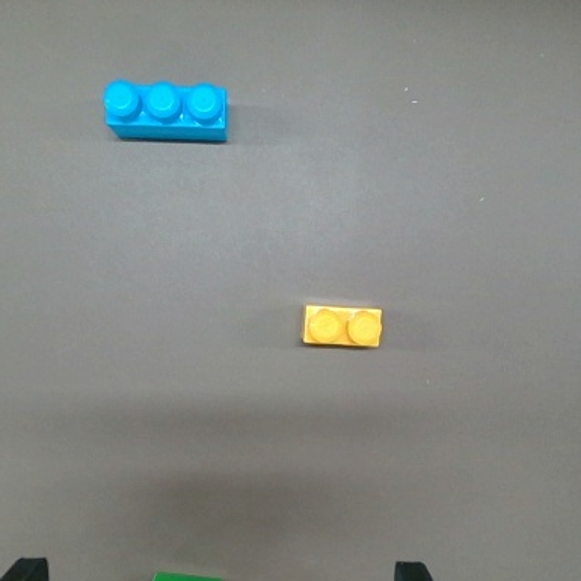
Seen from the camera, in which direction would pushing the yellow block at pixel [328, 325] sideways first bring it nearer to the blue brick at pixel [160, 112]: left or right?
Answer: left
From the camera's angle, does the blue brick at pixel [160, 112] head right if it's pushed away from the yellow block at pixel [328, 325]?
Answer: no
